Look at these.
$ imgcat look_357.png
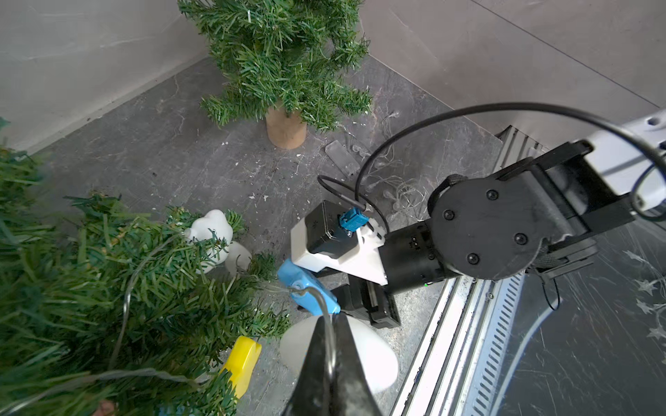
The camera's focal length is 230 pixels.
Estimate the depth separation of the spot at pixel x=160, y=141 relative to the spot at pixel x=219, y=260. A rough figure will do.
The gap is 259 mm.
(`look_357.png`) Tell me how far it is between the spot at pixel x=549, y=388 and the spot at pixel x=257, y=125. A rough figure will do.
It's about 685 mm.
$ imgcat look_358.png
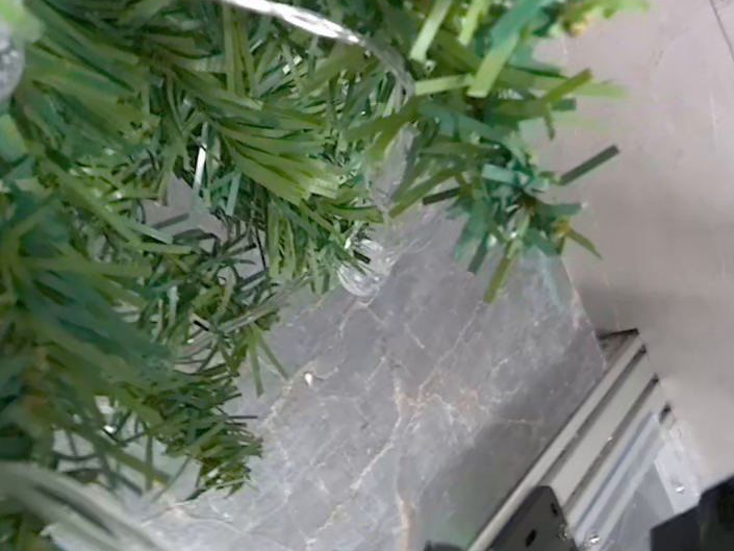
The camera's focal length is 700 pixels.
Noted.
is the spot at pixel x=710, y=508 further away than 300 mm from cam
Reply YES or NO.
NO
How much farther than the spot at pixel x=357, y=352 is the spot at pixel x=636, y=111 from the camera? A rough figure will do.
Close to 155 mm.
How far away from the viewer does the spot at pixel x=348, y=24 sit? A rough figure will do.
Close to 107 mm.
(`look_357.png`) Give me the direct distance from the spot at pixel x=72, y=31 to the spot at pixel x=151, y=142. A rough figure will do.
approx 192 mm
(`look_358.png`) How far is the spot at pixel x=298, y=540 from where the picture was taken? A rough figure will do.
About 409 mm.
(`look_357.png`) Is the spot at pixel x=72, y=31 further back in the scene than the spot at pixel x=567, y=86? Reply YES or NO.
NO
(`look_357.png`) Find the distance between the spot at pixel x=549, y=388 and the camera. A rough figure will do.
About 376 mm from the camera.
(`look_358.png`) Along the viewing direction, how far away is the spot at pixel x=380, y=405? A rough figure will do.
I'd estimate 465 mm.
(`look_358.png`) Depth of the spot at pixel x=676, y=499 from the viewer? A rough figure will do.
I'd say 679 mm.
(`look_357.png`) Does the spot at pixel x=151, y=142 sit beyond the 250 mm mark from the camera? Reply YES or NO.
YES
